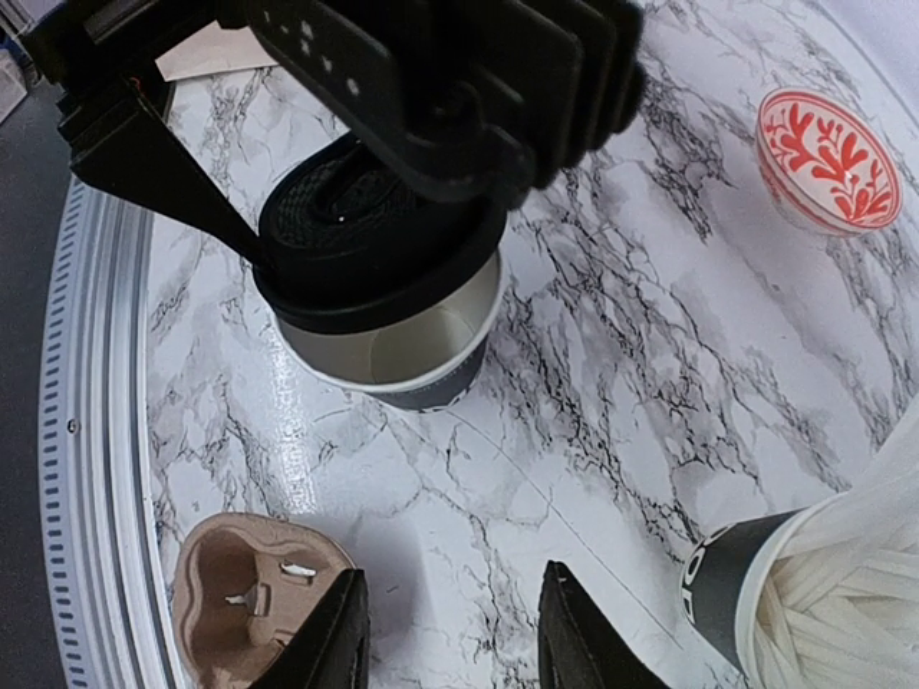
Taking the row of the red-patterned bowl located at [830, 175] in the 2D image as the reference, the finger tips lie below it.
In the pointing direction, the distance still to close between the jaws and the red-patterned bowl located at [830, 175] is 23.2 cm.
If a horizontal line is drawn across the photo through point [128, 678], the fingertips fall above it.
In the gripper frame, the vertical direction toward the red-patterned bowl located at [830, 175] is up.
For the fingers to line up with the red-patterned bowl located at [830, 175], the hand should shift 27.6 cm right.
